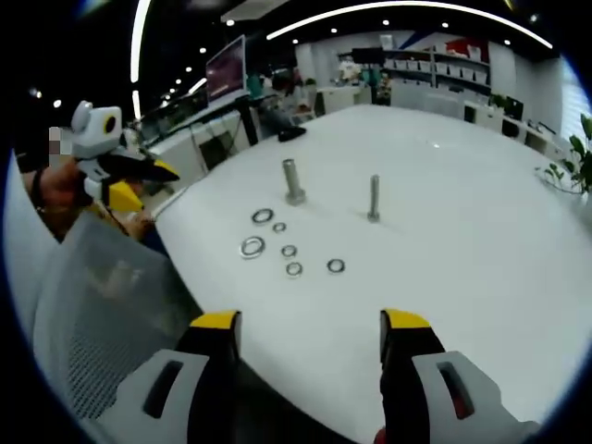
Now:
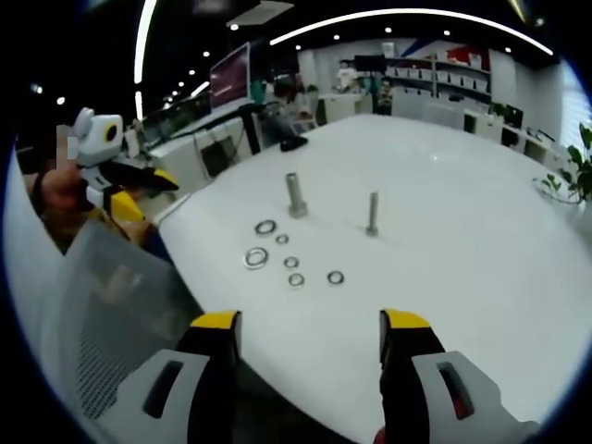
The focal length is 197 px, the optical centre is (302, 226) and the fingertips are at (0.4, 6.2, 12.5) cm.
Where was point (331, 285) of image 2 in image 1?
[331, 274]
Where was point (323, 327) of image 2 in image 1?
[322, 320]
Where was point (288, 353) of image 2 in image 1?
[286, 348]
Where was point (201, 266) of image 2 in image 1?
[197, 258]
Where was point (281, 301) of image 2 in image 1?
[279, 291]
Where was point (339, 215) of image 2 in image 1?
[338, 201]
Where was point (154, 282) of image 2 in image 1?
[152, 276]
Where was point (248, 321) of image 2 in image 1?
[247, 319]
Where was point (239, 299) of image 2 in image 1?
[236, 290]
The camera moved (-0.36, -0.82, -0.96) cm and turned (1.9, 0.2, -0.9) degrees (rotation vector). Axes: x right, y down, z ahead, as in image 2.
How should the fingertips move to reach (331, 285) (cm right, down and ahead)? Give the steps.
Match in image 1: (331, 274)
Lens distortion: small
With the camera's turn undone = (331, 274) rotated by (-1.9, -0.2, 0.9) degrees = (330, 281)
Parallax in y = 281 - 285 = -4 px, too small to triangulate
Depth ~ 20.4 cm
Right of the camera ~ 3.2 cm
Down from the camera ~ 6.4 cm
From the fingertips = (right, down, depth) - fingertips = (3.2, 6.4, 20.4) - (0.4, 6.2, 12.5) = (2.8, 0.2, 7.9) cm
Between the fingers? no
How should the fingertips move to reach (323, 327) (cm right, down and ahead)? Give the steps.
Match in image 1: (322, 320)
Lens distortion: small
With the camera's turn undone = (322, 320) rotated by (-1.9, -0.2, 0.9) degrees = (320, 328)
Parallax in x = 320 - 323 = -3 px, too small to triangulate
Depth ~ 16.8 cm
Right of the camera ~ 2.0 cm
Down from the camera ~ 9.6 cm
From the fingertips = (right, down, depth) - fingertips = (2.0, 9.6, 16.8) - (0.4, 6.2, 12.5) = (1.6, 3.4, 4.3) cm
Between the fingers? no
